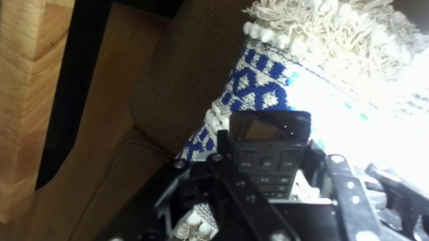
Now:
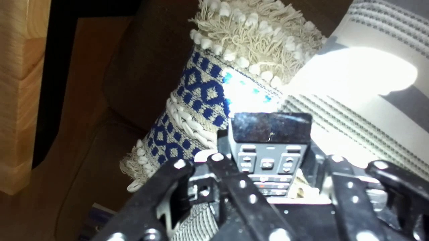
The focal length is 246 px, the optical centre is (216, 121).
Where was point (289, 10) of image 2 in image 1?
out of view
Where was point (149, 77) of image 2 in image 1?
[184, 88]
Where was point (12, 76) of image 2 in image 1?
[21, 55]
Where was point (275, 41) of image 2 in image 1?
[361, 30]
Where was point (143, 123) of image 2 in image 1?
[172, 144]
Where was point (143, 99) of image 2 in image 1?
[175, 115]
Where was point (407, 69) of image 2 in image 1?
out of view
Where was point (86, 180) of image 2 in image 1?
[100, 210]
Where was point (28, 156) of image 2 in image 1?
[32, 171]
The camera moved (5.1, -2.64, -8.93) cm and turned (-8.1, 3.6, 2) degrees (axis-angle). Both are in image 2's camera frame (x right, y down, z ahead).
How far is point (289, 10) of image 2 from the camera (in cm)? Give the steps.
Match in image 1: out of view, so can't triangulate
Depth ≈ 35.6 cm
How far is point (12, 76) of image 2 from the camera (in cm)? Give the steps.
Match in image 1: (21, 55)
Lens distortion: small
Without the rotation = (21, 55) rotated by (8.1, -3.6, -2) degrees = (-19, 19)
Parallax in y = 19 - 76 = -57 px
Pixels from centre = 19 - 121 = -102 px
Depth = (focal length * move down - pixels from centre * move ahead) / parallax = (246 * (-2.64) - (-102) * (-8.93)) / (-57) = (-649.44 - 910.86) / (-57) = -1560.3 / (-57) = 27.4 cm
